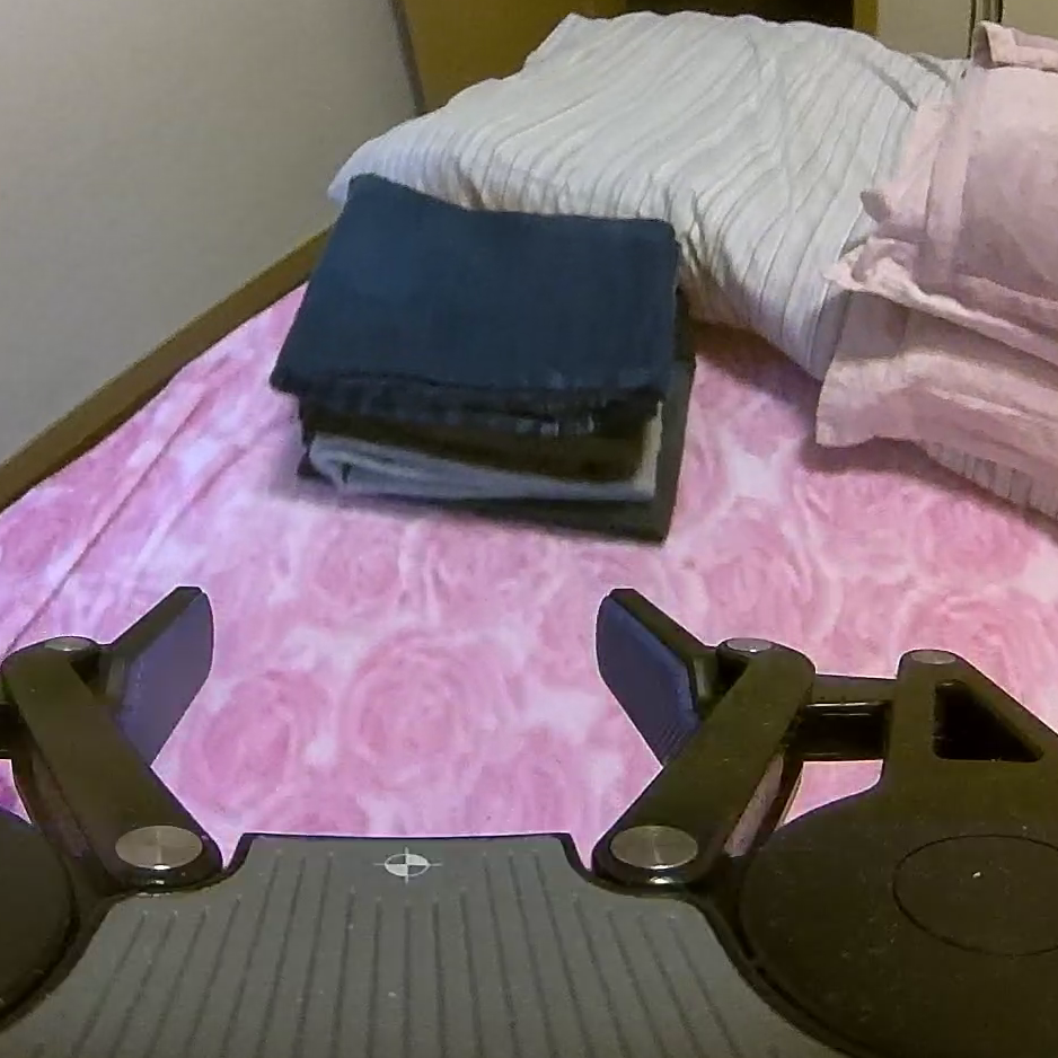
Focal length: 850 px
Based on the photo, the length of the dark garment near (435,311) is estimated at 27.9 cm.
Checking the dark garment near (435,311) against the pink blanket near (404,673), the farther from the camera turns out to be the dark garment.
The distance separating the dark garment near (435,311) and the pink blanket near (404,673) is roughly 26.3 cm.
